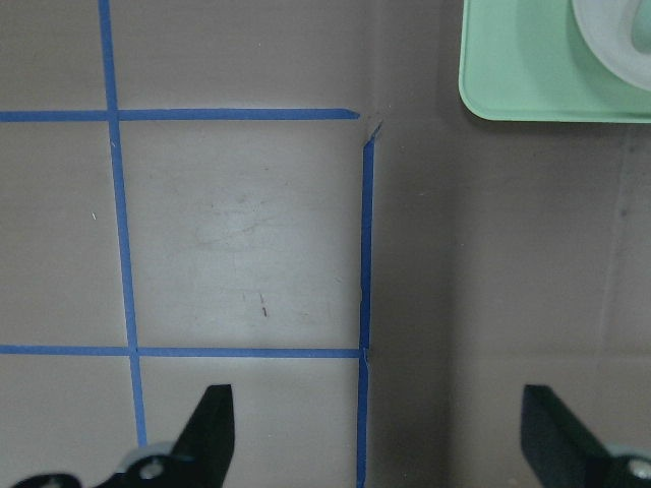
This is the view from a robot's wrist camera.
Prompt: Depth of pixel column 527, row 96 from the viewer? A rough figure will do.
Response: 17 inches

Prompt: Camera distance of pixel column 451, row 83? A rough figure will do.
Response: 17 inches

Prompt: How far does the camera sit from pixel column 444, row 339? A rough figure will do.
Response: 19 inches

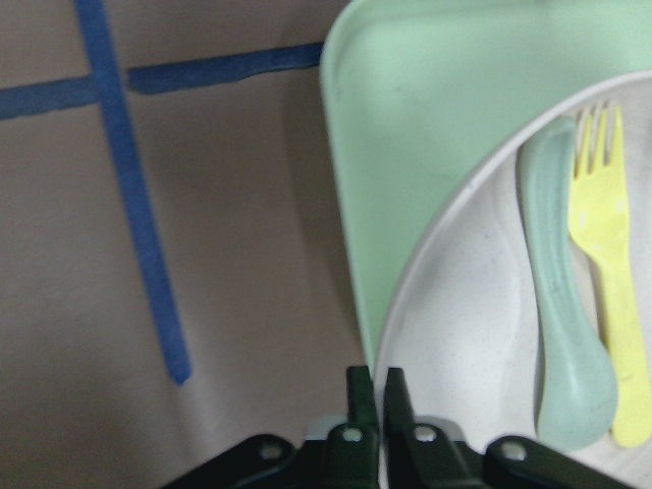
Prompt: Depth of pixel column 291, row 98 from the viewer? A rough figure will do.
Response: 8 inches

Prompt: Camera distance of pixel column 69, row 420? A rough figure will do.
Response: 8 inches

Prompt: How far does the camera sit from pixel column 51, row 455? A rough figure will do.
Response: 8 inches

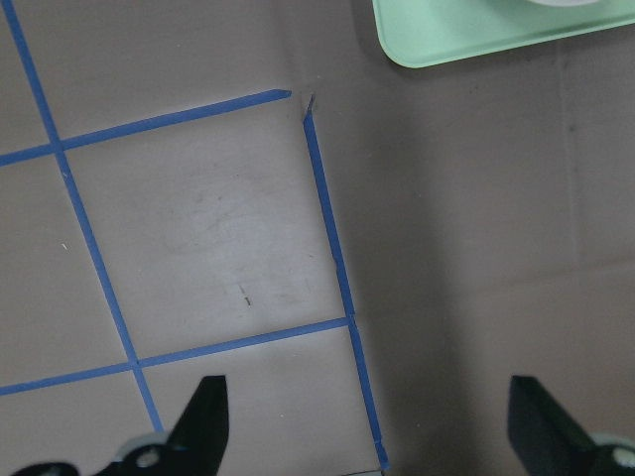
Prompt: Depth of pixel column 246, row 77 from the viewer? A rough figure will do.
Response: 17 inches

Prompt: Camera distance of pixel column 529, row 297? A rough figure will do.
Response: 19 inches

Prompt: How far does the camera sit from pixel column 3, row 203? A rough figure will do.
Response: 18 inches

